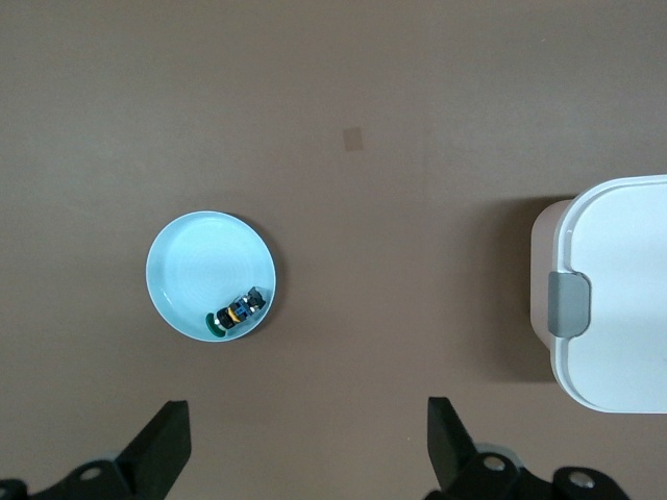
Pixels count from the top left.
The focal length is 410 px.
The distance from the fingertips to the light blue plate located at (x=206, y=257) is 44.3 centimetres.
